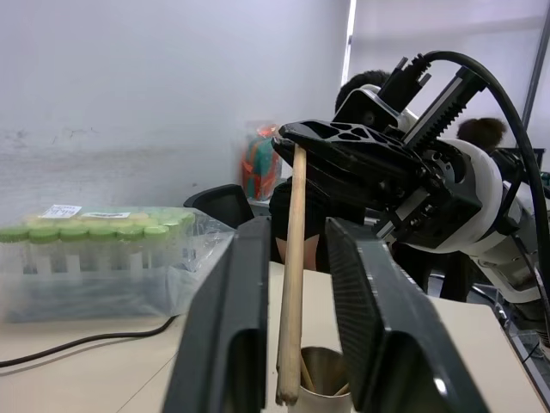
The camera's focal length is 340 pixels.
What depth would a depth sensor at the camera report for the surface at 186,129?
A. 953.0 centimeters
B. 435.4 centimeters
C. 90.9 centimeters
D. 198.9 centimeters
C
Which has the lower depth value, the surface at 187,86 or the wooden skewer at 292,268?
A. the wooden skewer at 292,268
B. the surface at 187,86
A
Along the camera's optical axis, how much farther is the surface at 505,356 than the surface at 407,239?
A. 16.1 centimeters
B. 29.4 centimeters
B
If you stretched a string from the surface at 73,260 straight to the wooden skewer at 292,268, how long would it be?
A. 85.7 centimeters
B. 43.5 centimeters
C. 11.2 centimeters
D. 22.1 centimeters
B
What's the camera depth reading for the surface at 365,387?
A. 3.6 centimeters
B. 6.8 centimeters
B
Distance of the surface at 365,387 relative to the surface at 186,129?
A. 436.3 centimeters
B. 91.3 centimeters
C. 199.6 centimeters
B
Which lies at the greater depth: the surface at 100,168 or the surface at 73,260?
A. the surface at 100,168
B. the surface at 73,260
A
